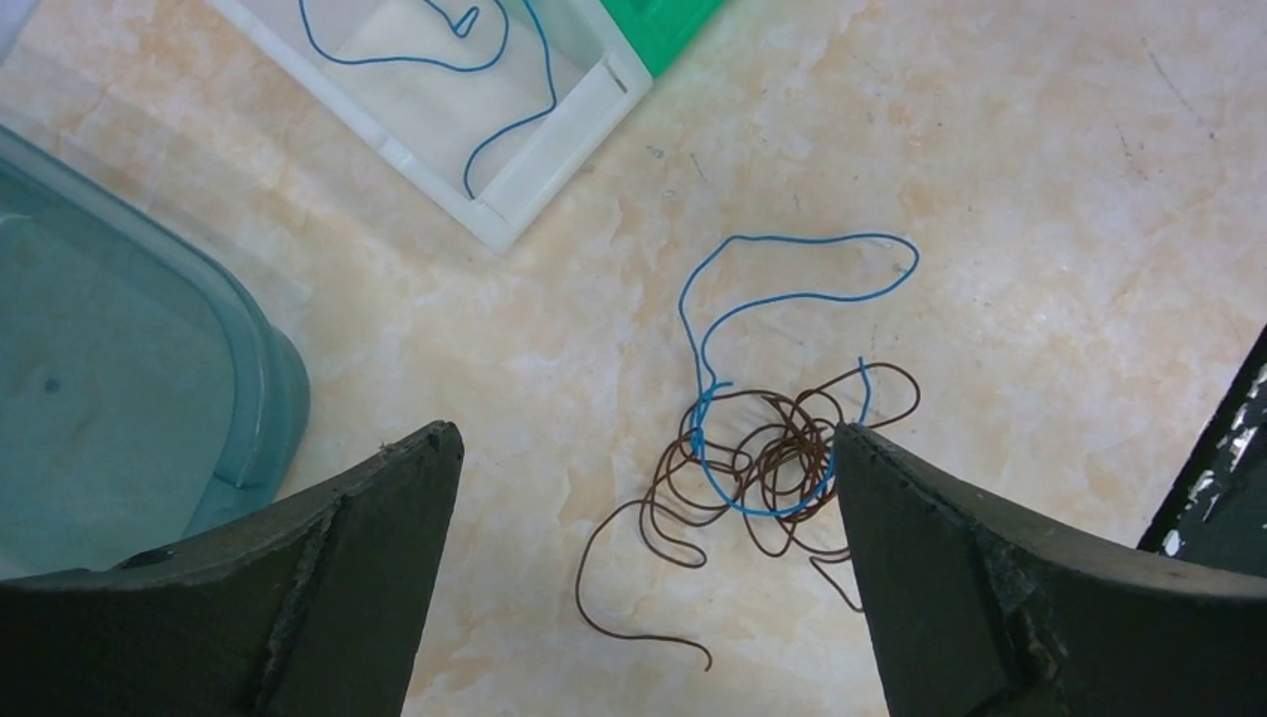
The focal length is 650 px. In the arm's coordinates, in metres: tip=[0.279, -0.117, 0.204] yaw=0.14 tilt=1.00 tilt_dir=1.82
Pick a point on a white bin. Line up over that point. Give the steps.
White bin: at (425, 111)
Spot straight below the gripper: (705, 441)
Gap right in the image ≈ -0.158 m
Gap up in the image ≈ 0.186 m
Image right, in the arm's axes = (cos(yaw), sin(yaw)) = (cos(0.14), sin(0.14)) = (0.990, 0.140)
Image up, in the arm's axes = (-sin(yaw), cos(yaw)) = (-0.140, 0.990)
Move = gap right × image right + gap up × image up = -0.158 × (0.990, 0.140) + 0.186 × (-0.140, 0.990) = (-0.182, 0.162) m
Target = tip + move = (0.279, -0.117) + (-0.182, 0.162) = (0.097, 0.045) m
Distance to move = √((-0.182)² + 0.162²) = 0.244 m
Already lined up (within 0.02 m)? 0.244 ≥ 0.02, so no
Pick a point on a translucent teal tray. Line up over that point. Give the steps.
Translucent teal tray: at (156, 380)
Spot straight below the gripper: (705, 441)
Gap right in the image ≈ -0.314 m
Gap up in the image ≈ 0.033 m
Image right, in the arm's axes = (cos(yaw), sin(yaw)) = (cos(0.14), sin(0.14)) = (0.990, 0.140)
Image up, in the arm's axes = (-sin(yaw), cos(yaw)) = (-0.140, 0.990)
Move = gap right × image right + gap up × image up = -0.314 × (0.990, 0.140) + 0.033 × (-0.140, 0.990) = (-0.315, -0.011) m
Target = tip + move = (0.279, -0.117) + (-0.315, -0.011) = (-0.036, -0.128) m
Distance to move = √((-0.315)² + (-0.011)²) = 0.315 m
Already lined up (within 0.02 m)? 0.315 ≥ 0.02, so no
